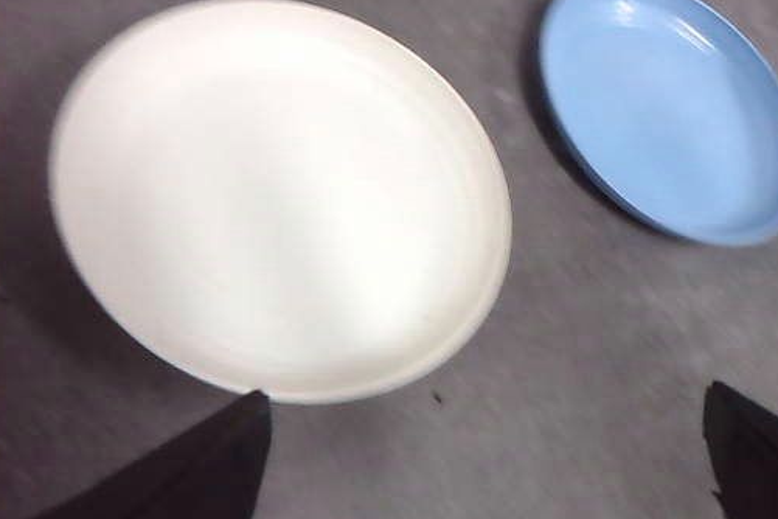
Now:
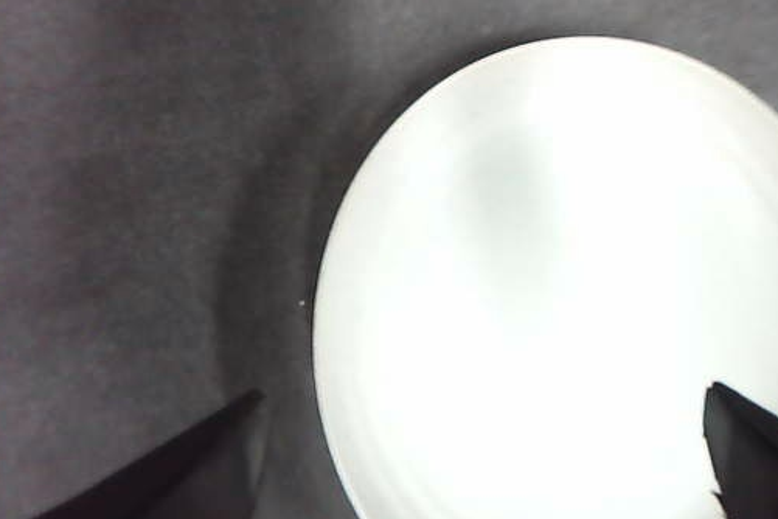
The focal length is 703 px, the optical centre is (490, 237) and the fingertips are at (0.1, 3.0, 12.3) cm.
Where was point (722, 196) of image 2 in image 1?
[385, 109]
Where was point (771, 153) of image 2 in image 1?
[413, 77]
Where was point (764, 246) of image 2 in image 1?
[421, 139]
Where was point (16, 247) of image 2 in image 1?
out of view
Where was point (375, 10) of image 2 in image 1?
[93, 6]
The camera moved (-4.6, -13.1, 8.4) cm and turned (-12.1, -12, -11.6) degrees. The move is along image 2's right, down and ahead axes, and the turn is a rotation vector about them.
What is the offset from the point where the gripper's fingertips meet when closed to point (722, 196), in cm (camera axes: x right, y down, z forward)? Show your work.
Same point in image 1: (385, 109)
Lens distortion: small
With the camera's turn undone = (385, 109) rotated by (12.1, 12, 11.6) degrees = (576, -56)
Disparity in y = -56 - 196 = -252 px
Pixels from centre = -56 - 237 = -293 px
Depth = (focal length * move down - pixels from centre * move ahead) / disparity = (703 * (-13.1) - (-293) * 8.4) / (-252) = (-9209.3 - (-2461.2)) / (-252) = -6748.1 / (-252) = 26.8 cm
Right of the camera = (x - centre x) * depth / focal length = (722 - 490) * 26.8 / 703 = 8.8 cm
Down from the camera = (y - centre y) * depth / focal length = (196 - 237) * 26.8 / 703 = -1.6 cm
From the fingertips = (right, down, depth) - fingertips = (8.8, -1.6, 26.8) - (0.1, 3.0, 12.3) = (8.7, -4.6, 14.5) cm
If I closed now, would that point be between the fingertips? no
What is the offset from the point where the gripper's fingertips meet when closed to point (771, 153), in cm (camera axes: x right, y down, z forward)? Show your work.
Same point in image 1: (413, 77)
Lens distortion: small
With the camera's turn undone = (413, 77) rotated by (12.1, 12, 11.6) degrees = (613, -88)
Disparity in y = -88 - 153 = -241 px
Pixels from centre = -88 - 237 = -325 px
Depth = (focal length * move down - pixels from centre * move ahead) / disparity = (703 * (-13.1) - (-325) * 8.4) / (-241) = (-9209.3 - (-2730)) / (-241) = -6479.3 / (-241) = 26.9 cm
Right of the camera = (x - centre x) * depth / focal length = (771 - 490) * 26.9 / 703 = 10.8 cm
Down from the camera = (y - centre y) * depth / focal length = (153 - 237) * 26.9 / 703 = -3.2 cm
From the fingertips = (right, down, depth) - fingertips = (10.8, -3.2, 26.9) - (0.1, 3.0, 12.3) = (10.7, -6.2, 14.6) cm
If I closed now, would that point be between the fingertips? no
